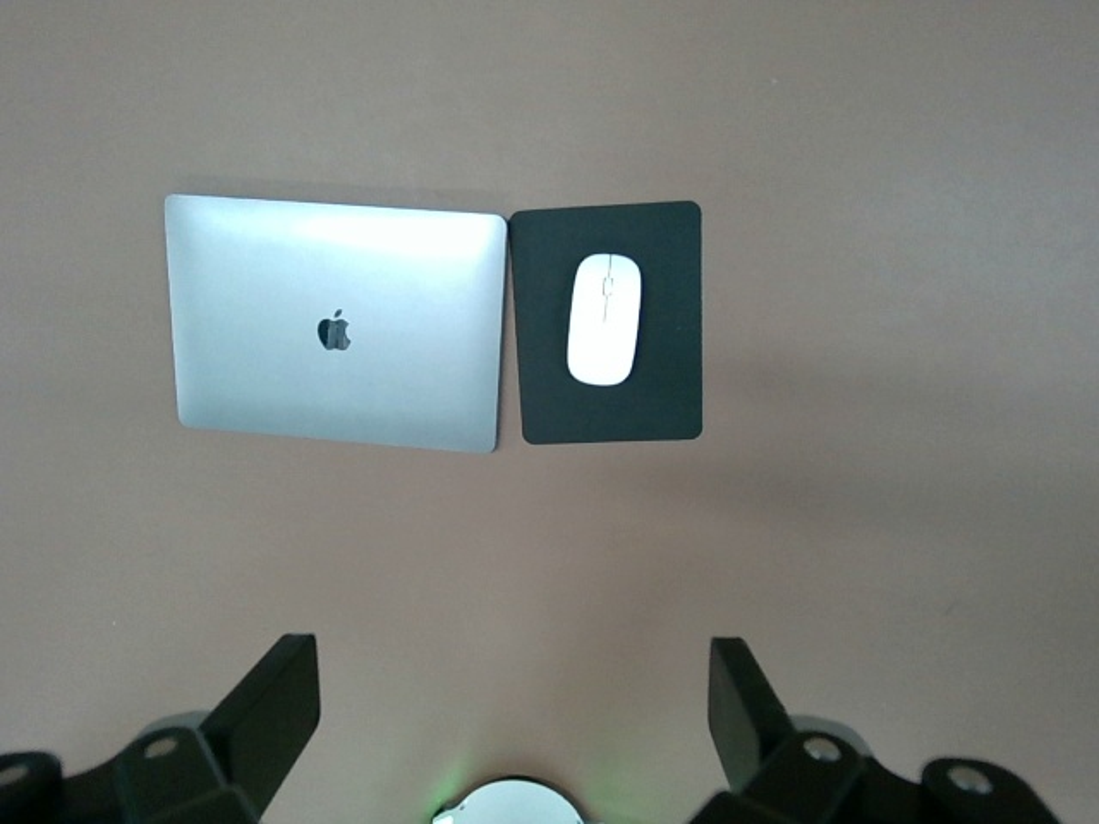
<question>Which way should the camera pan to bring the silver laptop to the middle of the frame: right or left?</question>
<answer>left</answer>
<question>Which way should the camera pan to bring the silver laptop to the middle of the frame: left or right?</question>
<answer>left</answer>
<question>If someone subtracted the length of the white mouse from the length of the silver laptop and got a negative number, did they make an error?</question>
<answer>yes</answer>
